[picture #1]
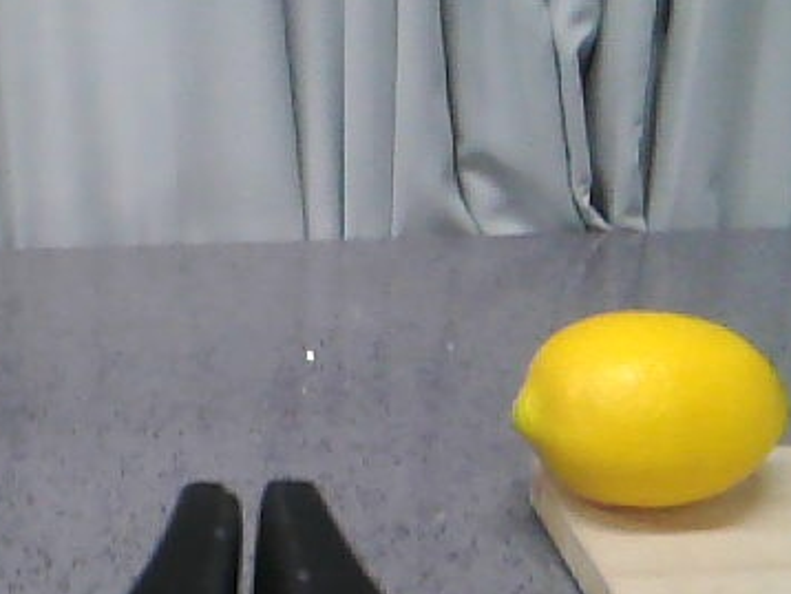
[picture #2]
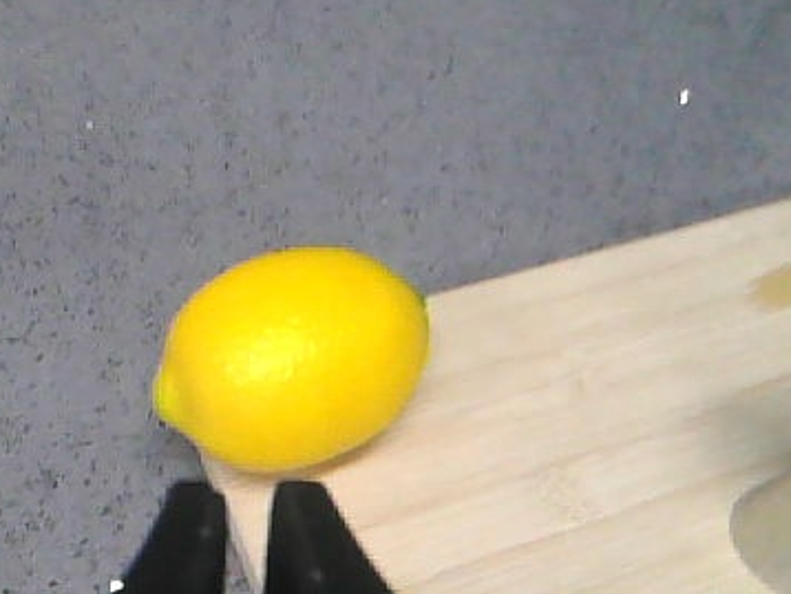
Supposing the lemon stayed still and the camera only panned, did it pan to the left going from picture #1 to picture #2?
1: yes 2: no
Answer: 2
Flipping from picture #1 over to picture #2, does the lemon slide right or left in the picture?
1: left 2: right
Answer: 1
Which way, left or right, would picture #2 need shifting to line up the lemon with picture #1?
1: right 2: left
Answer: 1
